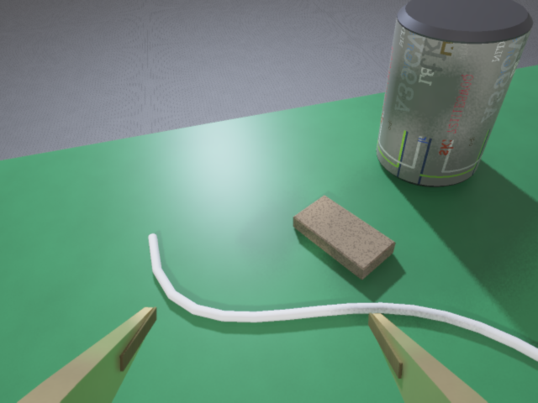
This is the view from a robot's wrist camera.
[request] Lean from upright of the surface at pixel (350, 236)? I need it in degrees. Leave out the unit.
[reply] 90
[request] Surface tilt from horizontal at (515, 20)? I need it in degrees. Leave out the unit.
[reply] 1
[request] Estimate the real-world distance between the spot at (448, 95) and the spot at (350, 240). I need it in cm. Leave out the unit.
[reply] 10.2
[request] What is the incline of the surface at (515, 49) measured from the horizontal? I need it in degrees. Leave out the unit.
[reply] 89
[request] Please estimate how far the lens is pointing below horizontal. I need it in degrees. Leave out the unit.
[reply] 44
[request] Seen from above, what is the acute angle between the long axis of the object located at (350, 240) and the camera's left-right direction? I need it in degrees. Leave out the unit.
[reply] 49
